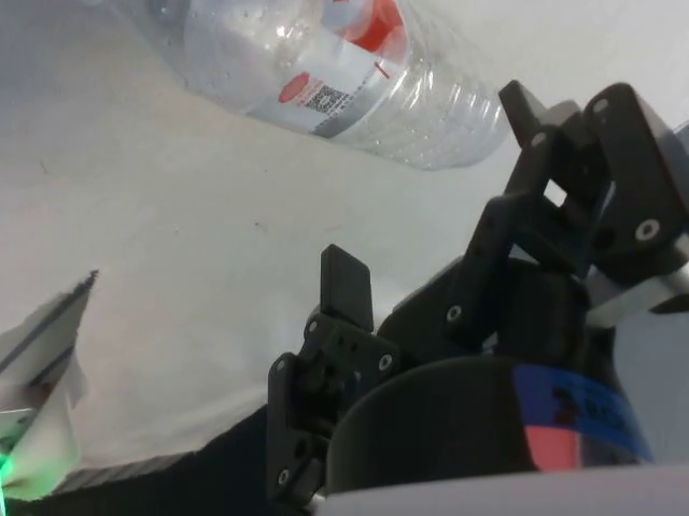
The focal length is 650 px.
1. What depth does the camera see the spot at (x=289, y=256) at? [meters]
0.489 m
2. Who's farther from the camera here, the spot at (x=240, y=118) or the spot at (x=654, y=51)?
The spot at (x=654, y=51)
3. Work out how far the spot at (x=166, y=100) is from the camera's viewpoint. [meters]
0.292 m
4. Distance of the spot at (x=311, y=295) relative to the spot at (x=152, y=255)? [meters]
0.200 m
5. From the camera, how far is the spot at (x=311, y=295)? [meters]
0.581 m
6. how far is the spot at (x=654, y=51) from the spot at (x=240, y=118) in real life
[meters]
0.299 m
